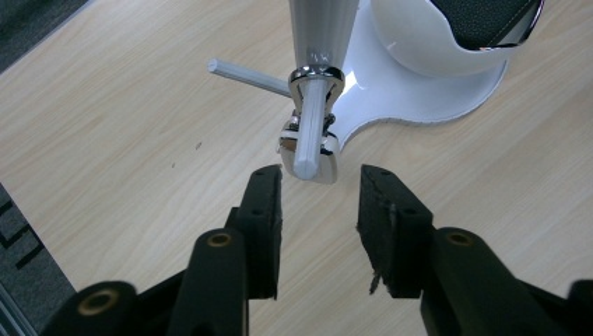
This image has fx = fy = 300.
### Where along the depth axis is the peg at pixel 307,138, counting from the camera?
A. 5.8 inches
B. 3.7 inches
B

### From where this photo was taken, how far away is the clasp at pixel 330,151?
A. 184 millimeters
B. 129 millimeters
A

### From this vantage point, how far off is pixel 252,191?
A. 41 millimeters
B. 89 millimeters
B

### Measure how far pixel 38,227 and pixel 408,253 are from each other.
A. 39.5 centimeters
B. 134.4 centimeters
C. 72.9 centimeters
A

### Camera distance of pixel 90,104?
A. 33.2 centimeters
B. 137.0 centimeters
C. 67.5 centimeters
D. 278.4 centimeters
A

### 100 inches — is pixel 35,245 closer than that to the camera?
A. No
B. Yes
B

